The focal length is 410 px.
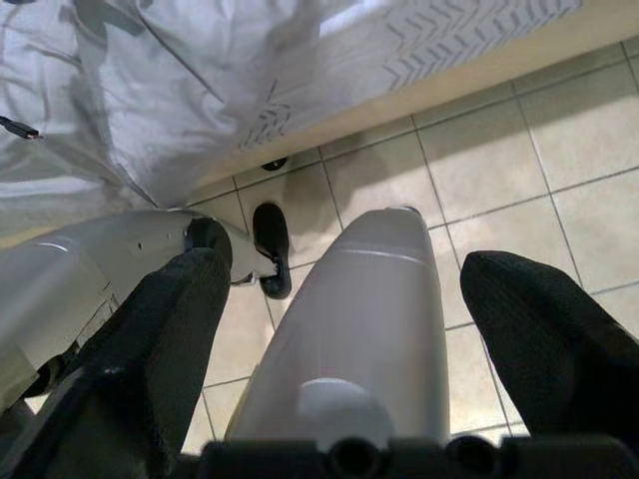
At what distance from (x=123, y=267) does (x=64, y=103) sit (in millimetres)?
191

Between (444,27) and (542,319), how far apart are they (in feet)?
1.415

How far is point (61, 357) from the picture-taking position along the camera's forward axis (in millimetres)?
228

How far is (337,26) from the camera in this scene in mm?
368

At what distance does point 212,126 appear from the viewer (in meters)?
0.410

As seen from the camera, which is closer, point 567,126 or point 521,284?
point 521,284

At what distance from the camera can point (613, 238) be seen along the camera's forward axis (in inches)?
26.04

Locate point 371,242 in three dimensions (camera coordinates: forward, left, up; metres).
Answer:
(0.240, -0.032, -0.004)

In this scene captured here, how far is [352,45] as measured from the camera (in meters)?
0.401

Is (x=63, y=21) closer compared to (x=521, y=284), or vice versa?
(x=521, y=284)

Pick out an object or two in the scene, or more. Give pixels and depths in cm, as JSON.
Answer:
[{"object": "tiled floor", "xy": [558, 129], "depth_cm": 66.8}]

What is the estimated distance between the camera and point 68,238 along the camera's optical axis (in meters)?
0.278

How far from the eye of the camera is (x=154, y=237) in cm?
35.0

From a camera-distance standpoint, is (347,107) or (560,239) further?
(560,239)

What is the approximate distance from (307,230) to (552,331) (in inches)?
26.43

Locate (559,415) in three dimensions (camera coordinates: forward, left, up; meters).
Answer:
(0.069, -0.041, -0.031)

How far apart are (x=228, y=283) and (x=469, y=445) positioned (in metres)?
0.076

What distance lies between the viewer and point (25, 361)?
20.8 cm
